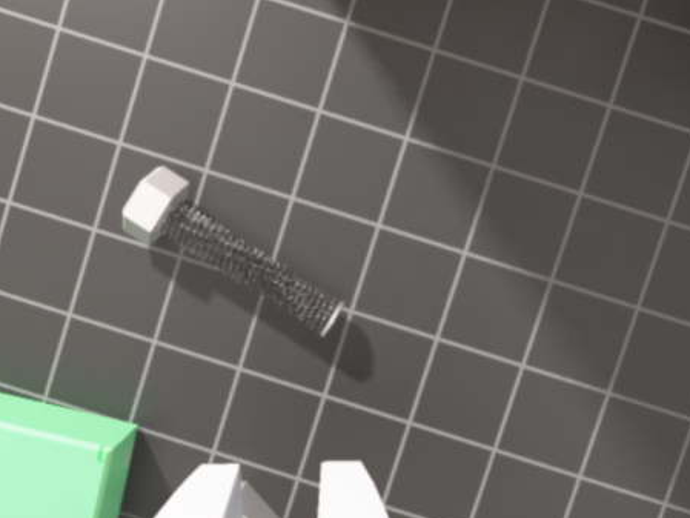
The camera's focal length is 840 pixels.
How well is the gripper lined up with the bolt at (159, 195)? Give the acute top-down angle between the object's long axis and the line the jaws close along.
34°

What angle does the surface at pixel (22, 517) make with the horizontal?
0°

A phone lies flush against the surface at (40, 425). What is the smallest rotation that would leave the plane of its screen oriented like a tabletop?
88°

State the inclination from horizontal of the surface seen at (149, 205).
0°

